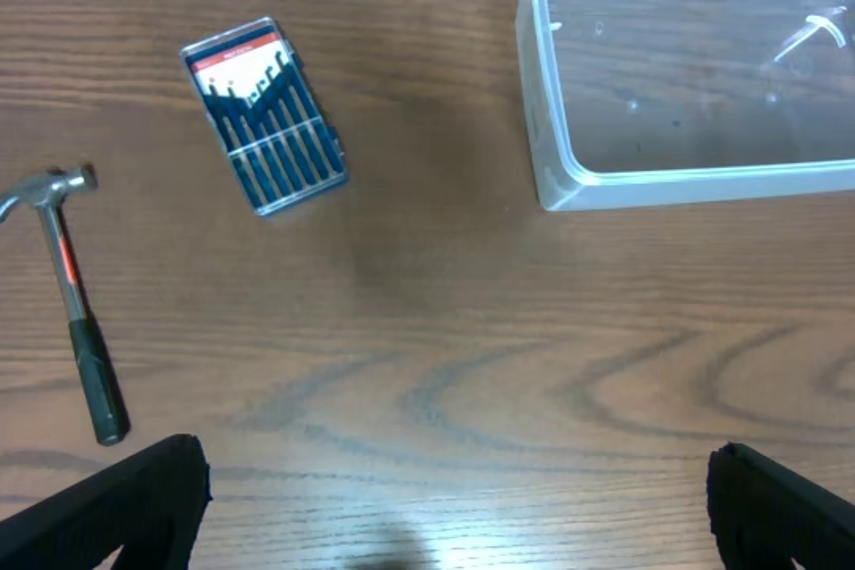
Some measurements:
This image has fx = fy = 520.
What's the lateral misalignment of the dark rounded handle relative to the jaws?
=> 21.9 centimeters to the left
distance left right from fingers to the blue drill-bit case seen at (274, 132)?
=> 12.9 centimeters to the left
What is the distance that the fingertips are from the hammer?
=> ~38.0 centimeters
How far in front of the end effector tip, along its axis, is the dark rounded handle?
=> ~17.9 centimeters
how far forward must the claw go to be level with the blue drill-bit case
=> ~29.8 centimeters
